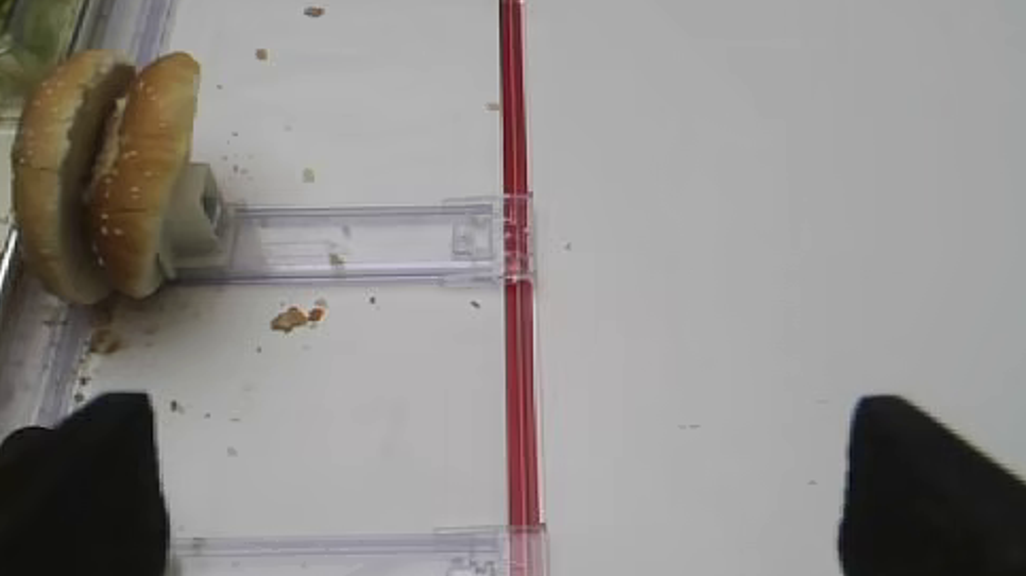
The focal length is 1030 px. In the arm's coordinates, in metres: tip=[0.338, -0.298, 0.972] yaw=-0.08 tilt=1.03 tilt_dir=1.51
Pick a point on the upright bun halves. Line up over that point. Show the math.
Upright bun halves: pixel (103, 173)
Spot straight below the gripper: below the picture
Offset right in the picture ≈ -0.135 m
Offset up in the picture ≈ 0.164 m
Picture right, in the arm's axes = (cos(yaw), sin(yaw)) = (cos(-0.08), sin(-0.08)) = (0.997, -0.080)
Picture up, in the arm's axes = (-sin(yaw), cos(yaw)) = (0.080, 0.997)
Move = offset right × picture right + offset up × picture up = -0.135 × (0.997, -0.080) + 0.164 × (0.080, 0.997) = (-0.121, 0.174) m
Goal = tip + move = (0.338, -0.298) + (-0.121, 0.174) = (0.217, -0.124) m
Length of the move = √((-0.121)² + 0.174²) = 0.212 m
Lined up to begin with (within 0.02 m)? 0.212 ≥ 0.02, so no
